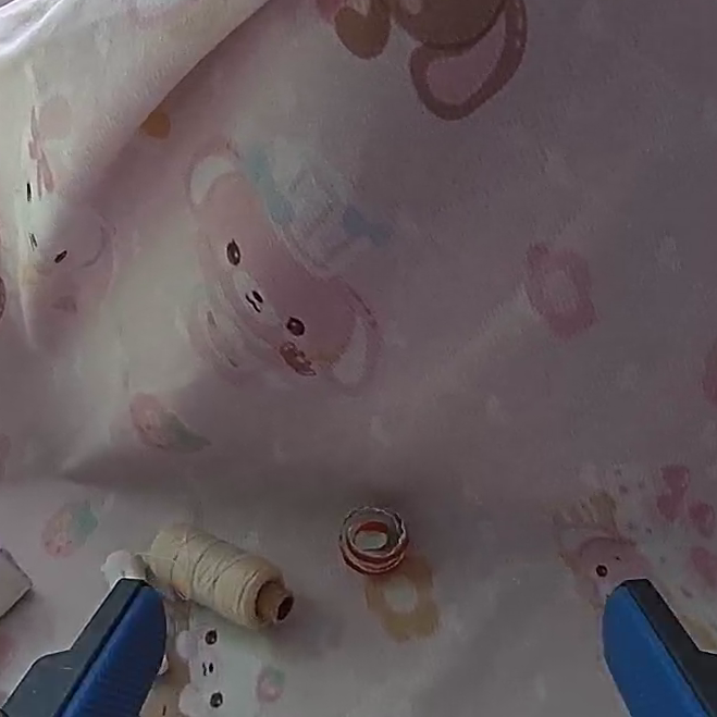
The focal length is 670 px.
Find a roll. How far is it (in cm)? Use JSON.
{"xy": [376, 541], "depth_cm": 23.5}
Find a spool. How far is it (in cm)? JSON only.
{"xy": [219, 573], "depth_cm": 21.1}
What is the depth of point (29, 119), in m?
0.188
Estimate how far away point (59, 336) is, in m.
0.265
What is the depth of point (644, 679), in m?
0.093
